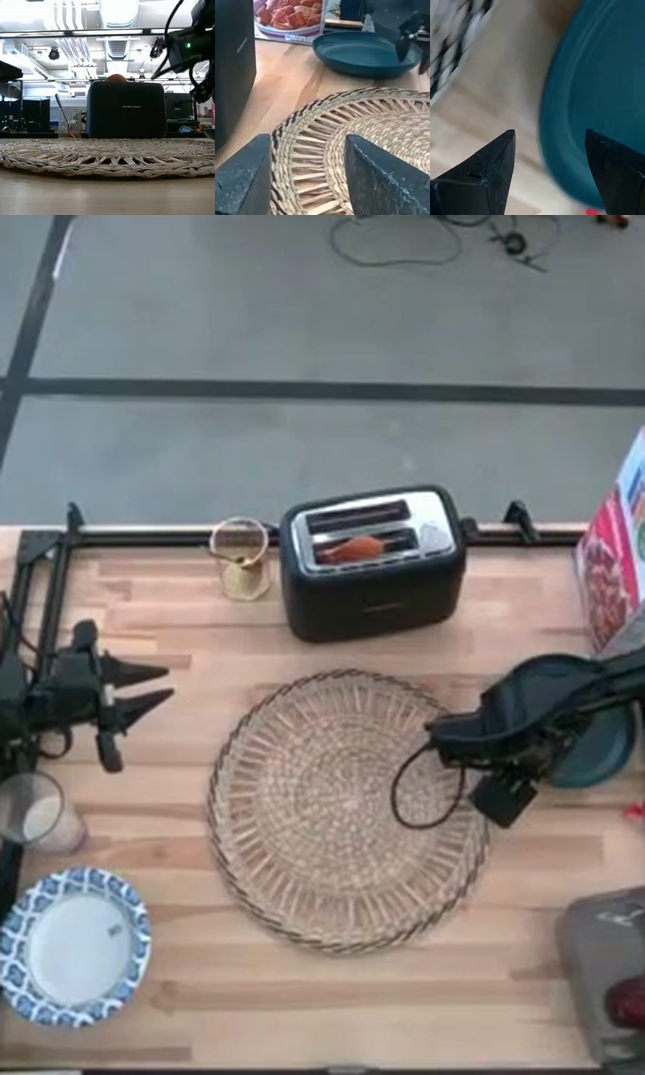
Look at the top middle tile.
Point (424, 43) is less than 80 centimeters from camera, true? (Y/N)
Y

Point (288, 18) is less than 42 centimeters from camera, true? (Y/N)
N

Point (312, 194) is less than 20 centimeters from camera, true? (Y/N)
N

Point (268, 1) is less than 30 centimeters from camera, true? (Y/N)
N

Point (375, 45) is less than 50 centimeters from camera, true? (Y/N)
N

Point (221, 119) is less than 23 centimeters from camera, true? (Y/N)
N

